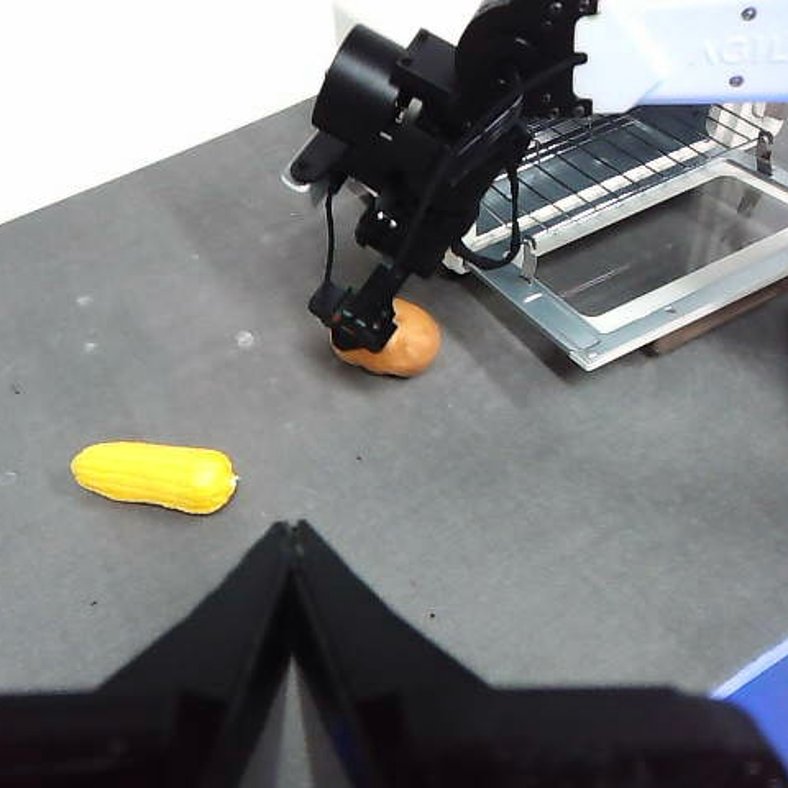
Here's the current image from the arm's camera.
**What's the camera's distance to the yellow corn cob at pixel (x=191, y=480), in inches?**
Looks like 20.9 in.

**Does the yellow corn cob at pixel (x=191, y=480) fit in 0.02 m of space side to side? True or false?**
false

